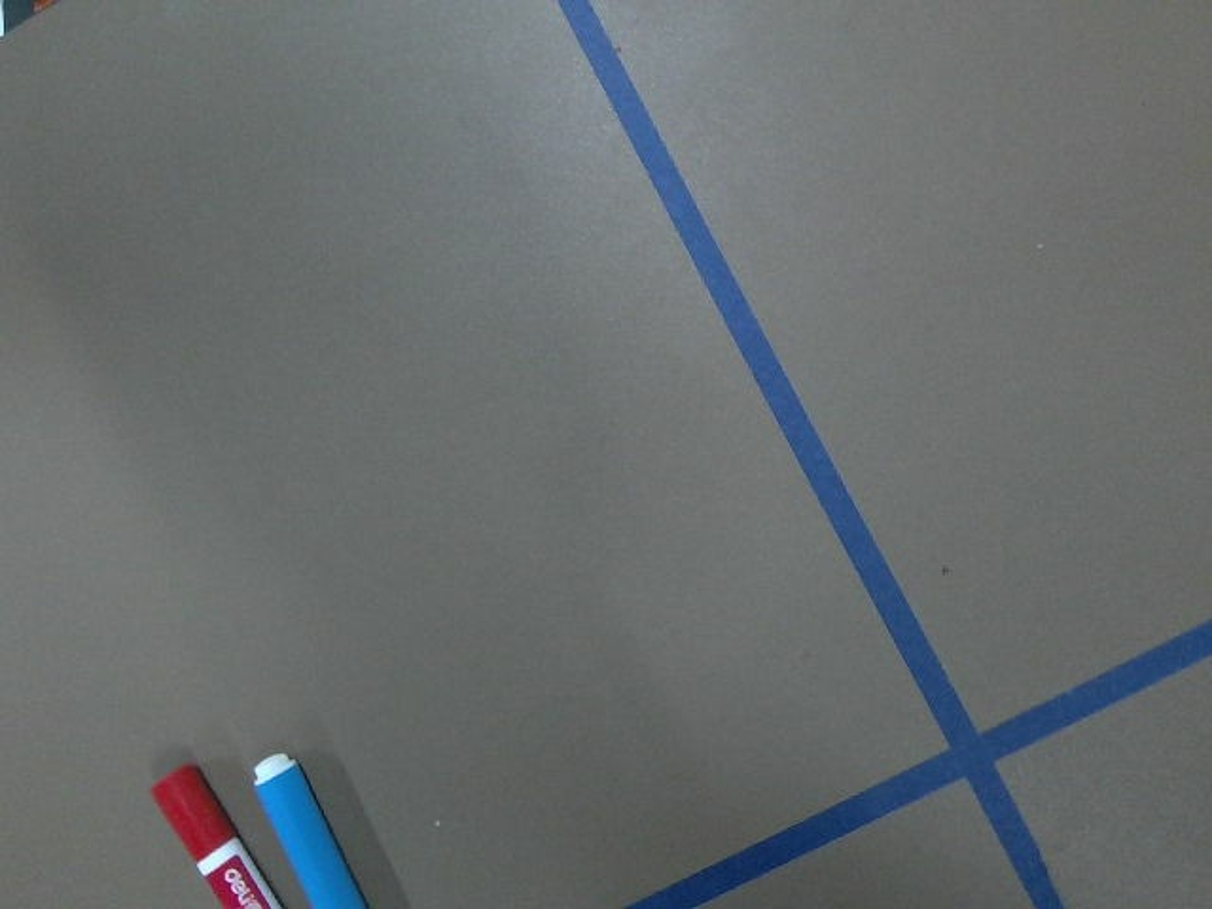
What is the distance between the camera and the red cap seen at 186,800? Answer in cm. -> I'd say 30 centimeters.
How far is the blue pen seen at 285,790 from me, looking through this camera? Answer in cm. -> The depth is 30 centimeters.
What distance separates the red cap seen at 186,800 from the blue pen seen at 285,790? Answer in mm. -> The distance is about 37 millimeters.
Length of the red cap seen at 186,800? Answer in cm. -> It comes to about 3 centimeters.
